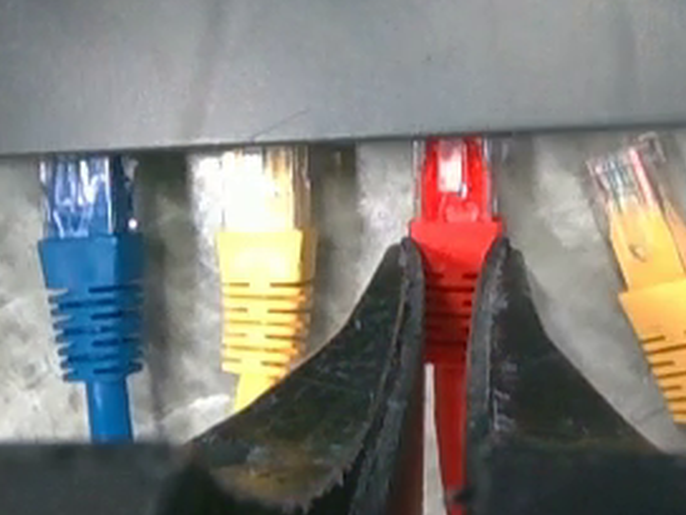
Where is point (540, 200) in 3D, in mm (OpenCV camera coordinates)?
(32, -9, 156)

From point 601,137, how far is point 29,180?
0.097 metres

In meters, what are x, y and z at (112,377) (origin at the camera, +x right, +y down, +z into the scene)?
(-0.035, 0.018, 0.161)

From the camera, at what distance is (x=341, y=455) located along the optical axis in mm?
76

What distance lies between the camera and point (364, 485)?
0.231 ft

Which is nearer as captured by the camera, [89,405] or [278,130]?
[278,130]

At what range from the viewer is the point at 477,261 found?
0.140 m

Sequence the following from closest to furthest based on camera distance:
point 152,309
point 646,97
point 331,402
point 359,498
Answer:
point 359,498 < point 331,402 < point 646,97 < point 152,309

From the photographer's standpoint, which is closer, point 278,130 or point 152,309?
point 278,130

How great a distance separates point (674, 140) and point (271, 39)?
0.210ft

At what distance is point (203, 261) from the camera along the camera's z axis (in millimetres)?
171

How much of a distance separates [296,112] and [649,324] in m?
0.060

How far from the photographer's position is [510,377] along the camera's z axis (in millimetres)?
93

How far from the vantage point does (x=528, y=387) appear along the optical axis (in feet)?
0.299

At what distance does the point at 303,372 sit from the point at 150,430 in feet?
0.273

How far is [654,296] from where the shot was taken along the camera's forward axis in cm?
14.2

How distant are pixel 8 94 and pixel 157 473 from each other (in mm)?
124

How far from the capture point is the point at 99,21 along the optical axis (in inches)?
5.69

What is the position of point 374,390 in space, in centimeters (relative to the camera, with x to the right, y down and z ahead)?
(0.3, 1.2, 9.3)

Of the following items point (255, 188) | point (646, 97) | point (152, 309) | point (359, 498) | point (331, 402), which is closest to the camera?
point (359, 498)

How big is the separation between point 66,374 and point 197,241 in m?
0.029

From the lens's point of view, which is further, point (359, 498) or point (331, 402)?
point (331, 402)

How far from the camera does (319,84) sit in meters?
0.139
